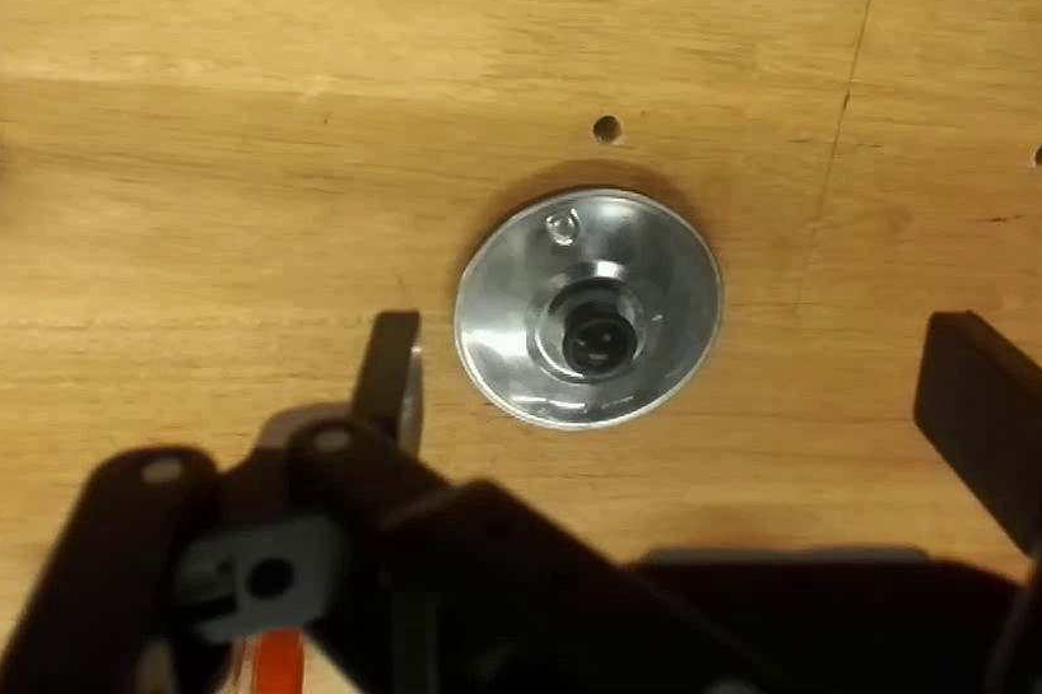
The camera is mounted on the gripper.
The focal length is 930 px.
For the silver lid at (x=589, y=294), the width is 9 cm.
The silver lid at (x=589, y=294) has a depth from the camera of 31 cm.
